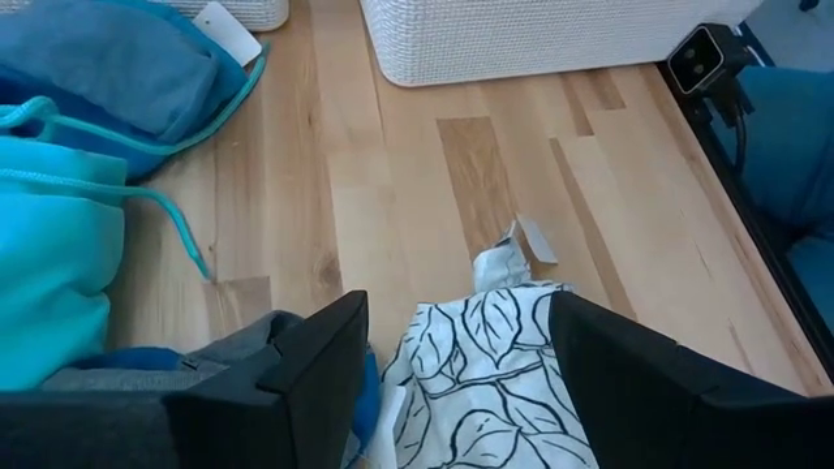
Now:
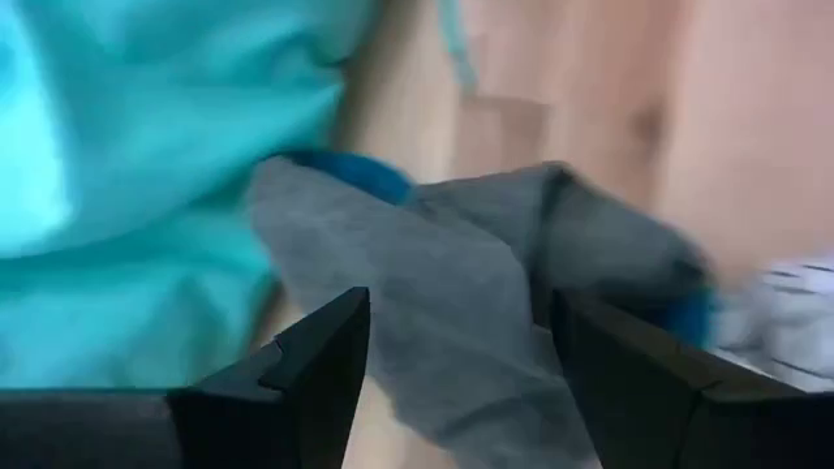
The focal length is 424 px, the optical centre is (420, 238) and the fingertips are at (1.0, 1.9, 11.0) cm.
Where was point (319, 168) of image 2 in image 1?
[104, 366]
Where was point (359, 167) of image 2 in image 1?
[136, 355]
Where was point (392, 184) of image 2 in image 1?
[165, 357]
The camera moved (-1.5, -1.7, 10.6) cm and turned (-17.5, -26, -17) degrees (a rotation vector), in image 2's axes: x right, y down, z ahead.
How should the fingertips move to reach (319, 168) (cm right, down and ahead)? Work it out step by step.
Match in image 1: (104, 366)
Lens distortion: small, but the parallax is too slight for a reliable depth
Depth ≈ 14.9 cm
Right of the camera = (x - centre x) * depth / focal length = (319 - 420) * 14.9 / 424 = -3.5 cm
Down from the camera = (y - centre y) * depth / focal length = (168 - 238) * 14.9 / 424 = -2.5 cm
Offset = (right, down, depth) - fingertips = (-3.5, -2.5, 14.9) - (1.0, 1.9, 11.0) = (-4.5, -4.4, 3.9) cm
Between the fingers? no
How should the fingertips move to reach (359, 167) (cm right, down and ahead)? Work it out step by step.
Match in image 1: (136, 355)
Lens distortion: small
Without the rotation = (136, 355) rotated by (17.5, 26, 17) degrees = (362, 168)
Disparity in x = 362 - 359 = 3 px, too small to triangulate
Depth ≈ 14.8 cm
Right of the camera = (x - centre x) * depth / focal length = (359 - 420) * 14.8 / 424 = -2.1 cm
Down from the camera = (y - centre y) * depth / focal length = (167 - 238) * 14.8 / 424 = -2.5 cm
Offset = (right, down, depth) - fingertips = (-2.1, -2.5, 14.8) - (1.0, 1.9, 11.0) = (-3.1, -4.4, 3.8) cm
Between the fingers? no
